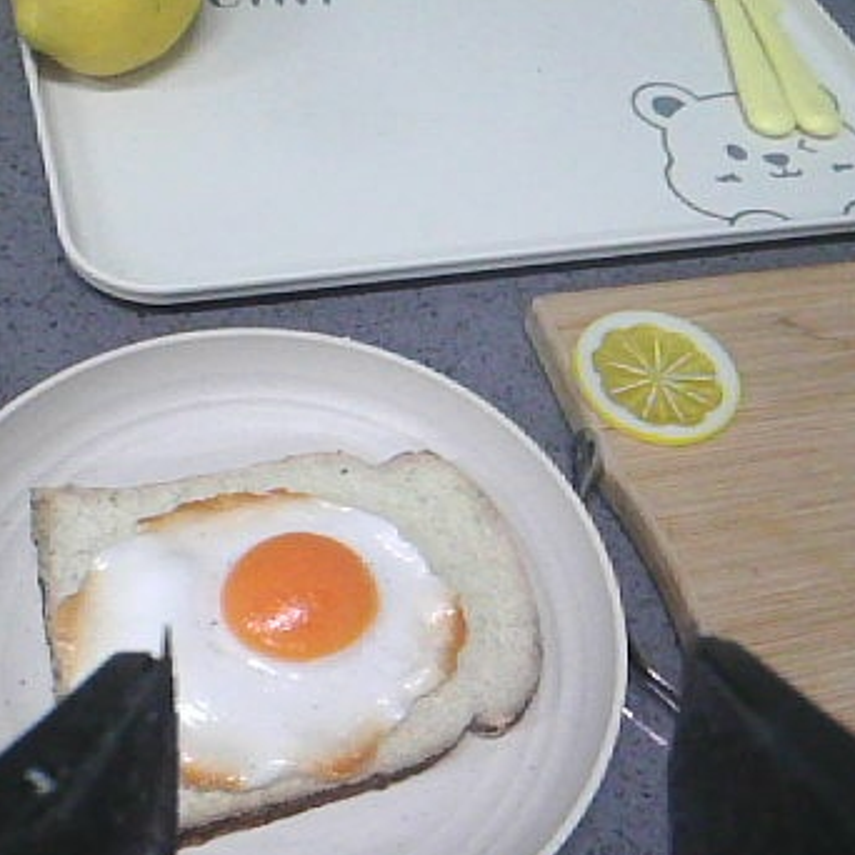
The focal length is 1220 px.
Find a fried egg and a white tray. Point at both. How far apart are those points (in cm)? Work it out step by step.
Fried egg: pixel (308, 618), depth ~ 32.8 cm
White tray: pixel (408, 98), depth ~ 52.8 cm
Offset across the image ~ 19.6 cm
Depth offset = 52.8 - 32.8 = 20.0 cm
Straight-line distance = sqrt(offset across the image**2 + depth offset**2) = sqrt(19.6**2 + 20.0**2) = 28.0 cm
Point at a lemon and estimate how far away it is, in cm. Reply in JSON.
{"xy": [653, 373], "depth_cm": 42.1}
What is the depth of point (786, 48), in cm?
58.8
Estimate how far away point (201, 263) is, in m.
0.444
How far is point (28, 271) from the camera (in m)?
0.428
